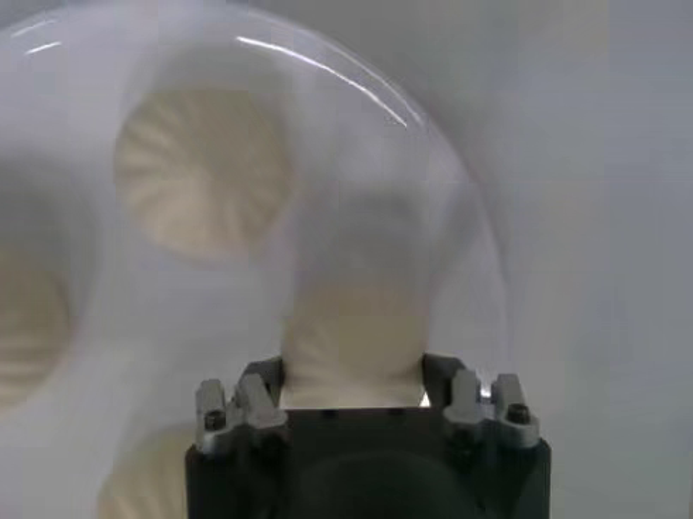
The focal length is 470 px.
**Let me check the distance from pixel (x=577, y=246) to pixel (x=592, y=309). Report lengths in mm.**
about 41 millimeters

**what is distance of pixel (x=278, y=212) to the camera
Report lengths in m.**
about 0.237 meters

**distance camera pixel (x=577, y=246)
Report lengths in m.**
about 0.283 meters

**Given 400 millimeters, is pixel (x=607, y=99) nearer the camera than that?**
yes

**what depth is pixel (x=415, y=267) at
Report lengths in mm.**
about 253 millimeters

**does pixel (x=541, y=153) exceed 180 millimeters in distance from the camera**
yes

